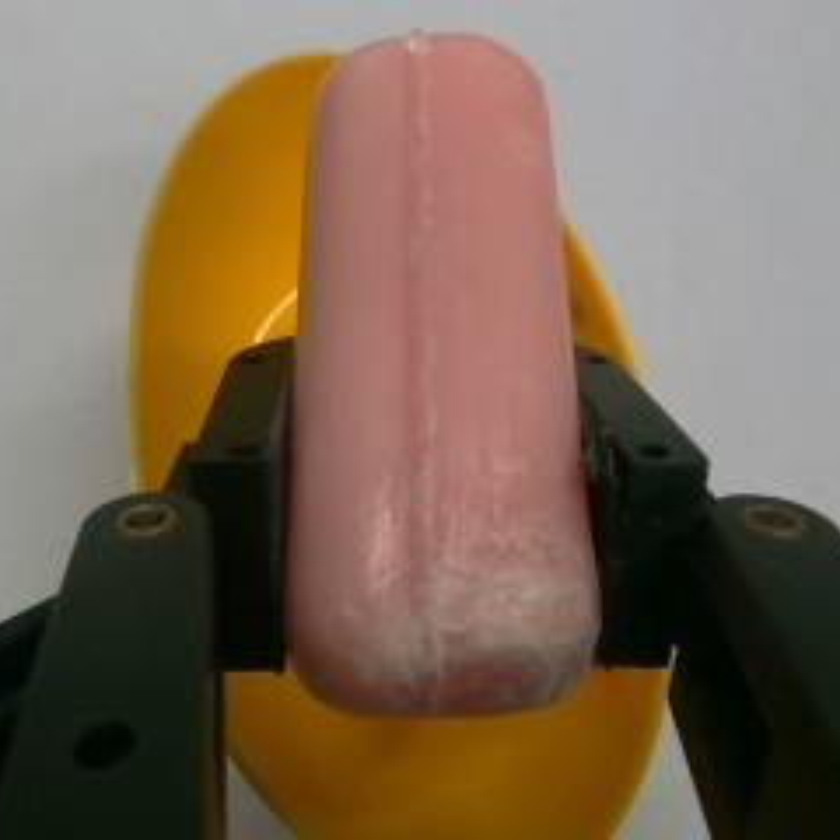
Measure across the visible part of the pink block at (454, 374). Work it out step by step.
Real span ≈ 3.2 cm
Endpoints: (299, 374), (572, 374)
Span in pixels = 572 − 299 = 273 px
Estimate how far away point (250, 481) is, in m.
0.08
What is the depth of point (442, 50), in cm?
9.7
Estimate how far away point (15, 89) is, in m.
0.19
